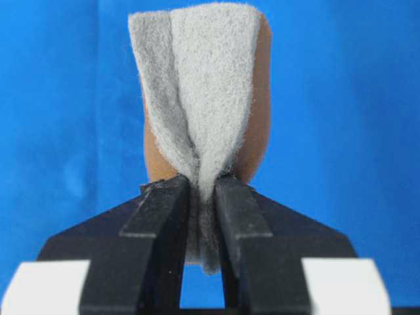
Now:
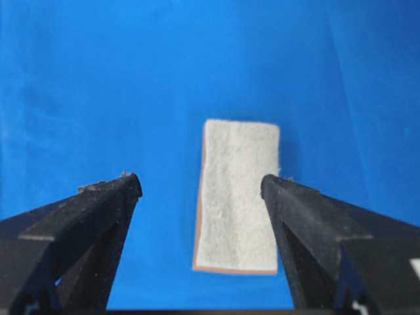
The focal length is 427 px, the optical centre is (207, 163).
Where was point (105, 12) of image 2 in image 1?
hidden
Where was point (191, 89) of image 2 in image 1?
[287, 97]
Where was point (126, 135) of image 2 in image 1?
hidden
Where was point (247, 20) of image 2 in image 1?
[345, 29]
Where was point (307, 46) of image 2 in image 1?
[411, 54]
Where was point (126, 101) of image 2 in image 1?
hidden
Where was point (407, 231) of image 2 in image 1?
on the gripper
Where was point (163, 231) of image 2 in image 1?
hidden
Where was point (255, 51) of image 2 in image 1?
[354, 59]
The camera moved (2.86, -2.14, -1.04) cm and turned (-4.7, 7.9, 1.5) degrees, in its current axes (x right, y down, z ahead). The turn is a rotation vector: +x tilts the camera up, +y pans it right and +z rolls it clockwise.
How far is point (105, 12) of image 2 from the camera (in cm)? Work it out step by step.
Match in image 1: hidden, so can't triangulate
Estimated depth ≈ 37.0 cm
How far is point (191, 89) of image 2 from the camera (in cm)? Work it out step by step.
Match in image 1: (287, 97)
Lens distortion: small
With the camera's turn undone = (287, 97) rotated by (4.7, -7.9, -1.5) degrees = (226, 61)
Disparity in x = 226 − 191 = 35 px
Pixels from centre = 226 − 207 = 19 px
Depth = (focal length × move right − pixels from centre × move ahead) ÷ disparity = (427 × 2.86 − 19 × (-1.04)) ÷ 35 = (1221.22 − (-19.76)) ÷ 35 = 1240.98 ÷ 35 = 35.5 cm
